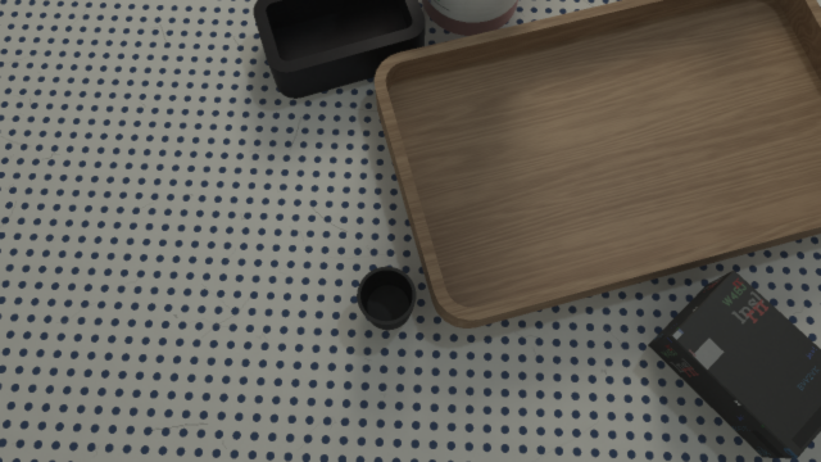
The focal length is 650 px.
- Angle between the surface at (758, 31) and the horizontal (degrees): 0
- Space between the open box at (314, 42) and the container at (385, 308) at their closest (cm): 13.5
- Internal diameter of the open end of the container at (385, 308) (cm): 2.9
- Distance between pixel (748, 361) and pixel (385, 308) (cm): 19.8
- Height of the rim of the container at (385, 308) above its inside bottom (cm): 2.8
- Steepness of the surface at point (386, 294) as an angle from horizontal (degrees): 0
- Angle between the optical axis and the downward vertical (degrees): 18
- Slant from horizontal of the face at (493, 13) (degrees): 89
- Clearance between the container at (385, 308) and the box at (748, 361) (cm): 13.6
